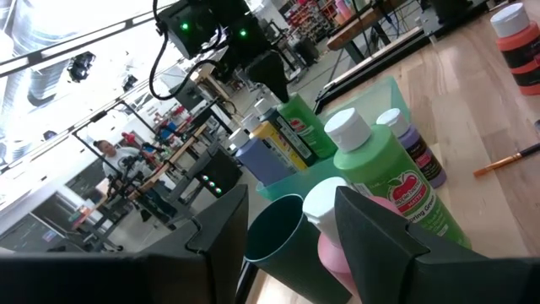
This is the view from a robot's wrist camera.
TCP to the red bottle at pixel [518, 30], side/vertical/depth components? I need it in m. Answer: right 0.24, then up 0.08, then forward 0.21
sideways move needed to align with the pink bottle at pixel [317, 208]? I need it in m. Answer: right 0.01
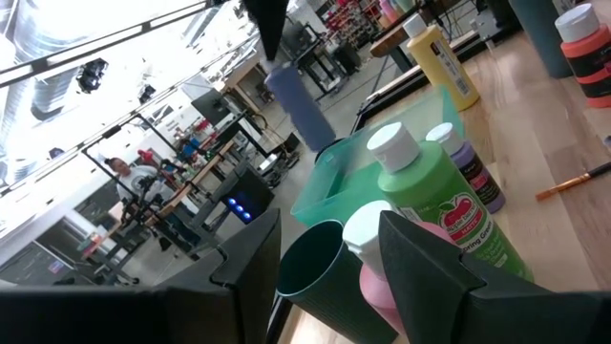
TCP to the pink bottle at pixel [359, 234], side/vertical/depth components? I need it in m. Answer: right 0.01, then down 0.01, then forward 0.02
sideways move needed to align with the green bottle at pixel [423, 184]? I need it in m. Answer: right 0.06
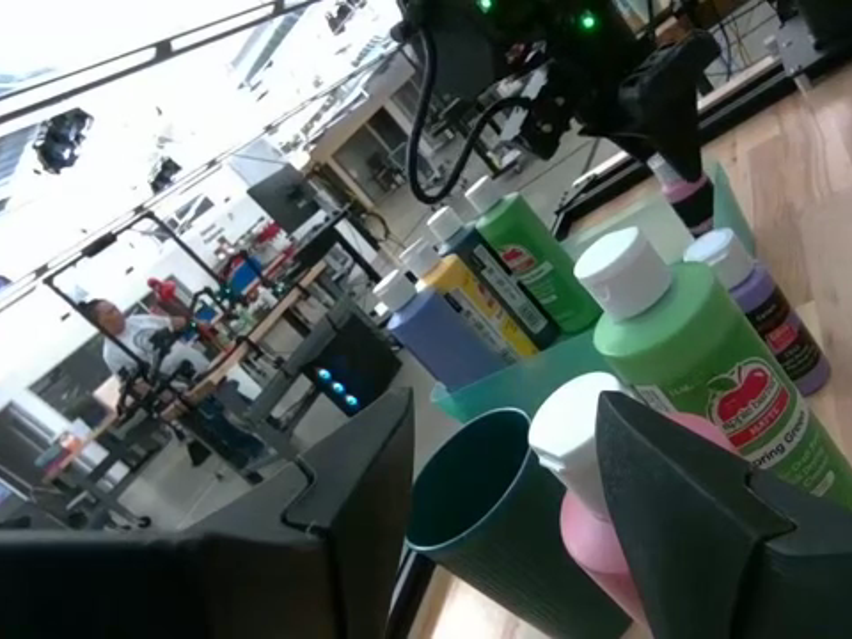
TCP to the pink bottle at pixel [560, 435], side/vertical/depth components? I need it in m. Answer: right 0.01, then down 0.01, then forward 0.02
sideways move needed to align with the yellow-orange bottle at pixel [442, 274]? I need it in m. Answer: left 0.03
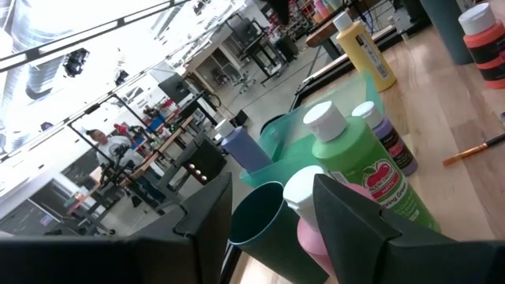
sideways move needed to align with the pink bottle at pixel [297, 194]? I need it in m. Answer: right 0.01
